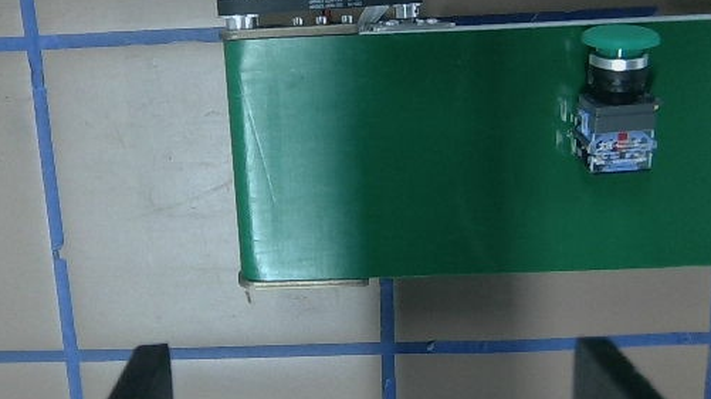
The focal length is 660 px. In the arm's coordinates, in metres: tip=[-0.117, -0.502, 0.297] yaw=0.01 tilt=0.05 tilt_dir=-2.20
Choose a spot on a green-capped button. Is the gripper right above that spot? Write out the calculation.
Green-capped button: at (610, 39)
Where the gripper would land: (350, 156)
Error right in the picture ≈ 0.144 m
Error up in the picture ≈ 0.067 m
Picture right, in the arm's axes = (cos(yaw), sin(yaw)) = (cos(0.01), sin(0.01)) = (1.000, 0.010)
Picture up, in the arm's axes = (-sin(yaw), cos(yaw)) = (-0.010, 1.000)
Move = error right × picture right + error up × picture up = 0.144 × (1.000, 0.010) + 0.067 × (-0.010, 1.000) = (0.143, 0.068) m
Goal = tip + move = (-0.117, -0.502) + (0.143, 0.068) = (0.026, -0.434) m
Distance to move = √(0.143² + 0.068²) = 0.158 m
Lined up (within 0.02 m)? 0.158 ≥ 0.02, so no
